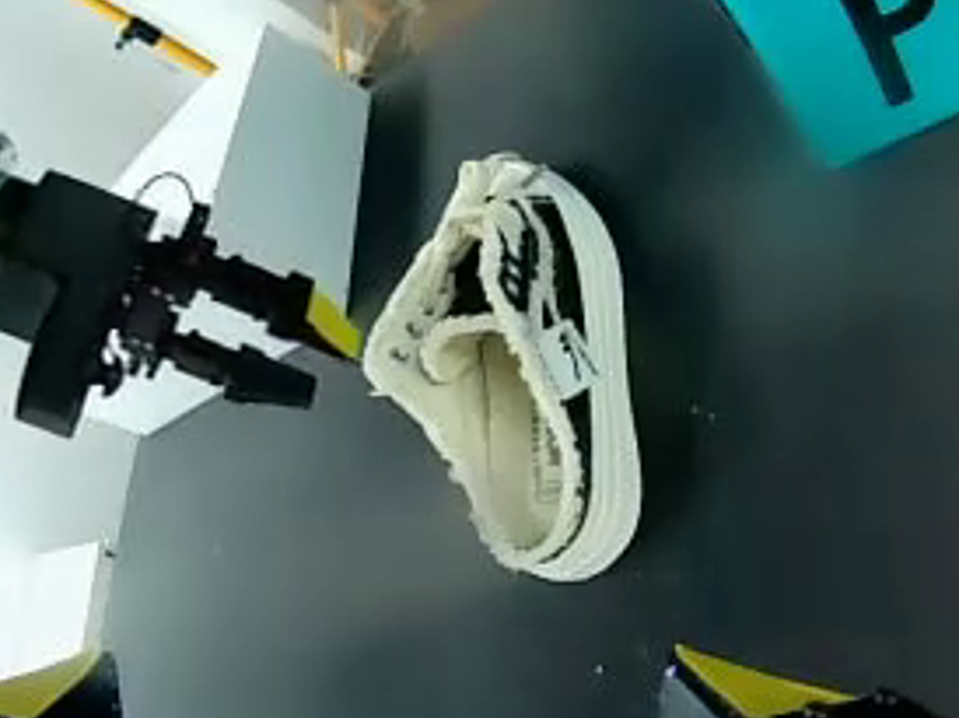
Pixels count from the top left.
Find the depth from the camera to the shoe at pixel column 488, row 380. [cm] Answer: Its depth is about 36.2 cm.
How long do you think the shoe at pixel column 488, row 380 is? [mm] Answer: It's about 206 mm long.
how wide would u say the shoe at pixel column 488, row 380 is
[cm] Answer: Looks like 12.0 cm.
